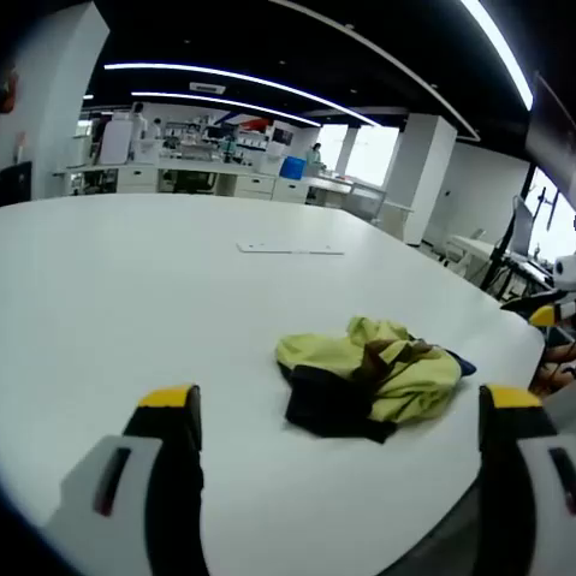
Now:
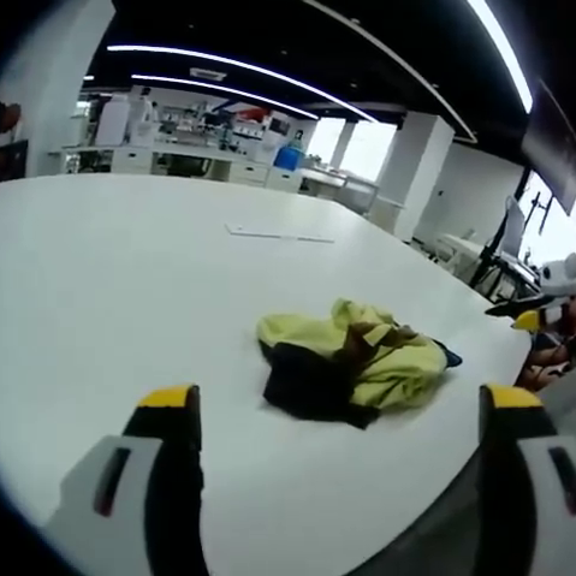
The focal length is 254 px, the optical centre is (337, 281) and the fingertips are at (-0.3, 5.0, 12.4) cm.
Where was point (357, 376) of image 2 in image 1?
[375, 393]
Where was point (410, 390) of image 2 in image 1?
[426, 403]
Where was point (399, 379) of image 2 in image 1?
[416, 394]
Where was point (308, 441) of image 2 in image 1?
[327, 458]
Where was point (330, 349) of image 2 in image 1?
[348, 368]
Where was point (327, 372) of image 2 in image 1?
[346, 391]
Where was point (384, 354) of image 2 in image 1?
[400, 370]
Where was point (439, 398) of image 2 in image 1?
[454, 408]
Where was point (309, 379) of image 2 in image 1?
[329, 399]
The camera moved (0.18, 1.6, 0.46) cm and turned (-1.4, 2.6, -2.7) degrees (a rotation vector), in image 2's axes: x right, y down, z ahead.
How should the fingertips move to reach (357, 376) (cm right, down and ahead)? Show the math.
Same point in image 1: (375, 393)
Lens distortion: too large to triangulate
Depth ≈ 24.1 cm
Right of the camera ≈ 2.0 cm
Down from the camera ≈ 9.5 cm
From the fingertips = (right, down, depth) - fingertips = (2.0, 9.5, 24.1) - (-0.3, 5.0, 12.4) = (2.3, 4.5, 11.7) cm
If I closed now, would that point be between the fingertips? no
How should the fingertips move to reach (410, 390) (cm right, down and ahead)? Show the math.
Same point in image 1: (426, 403)
Lens distortion: too large to triangulate
Depth ≈ 24.9 cm
Right of the camera ≈ 7.9 cm
Down from the camera ≈ 11.8 cm
From the fingertips = (right, down, depth) - fingertips = (7.9, 11.8, 24.9) - (-0.3, 5.0, 12.4) = (8.2, 6.8, 12.5) cm
If I closed now, would that point be between the fingertips? no
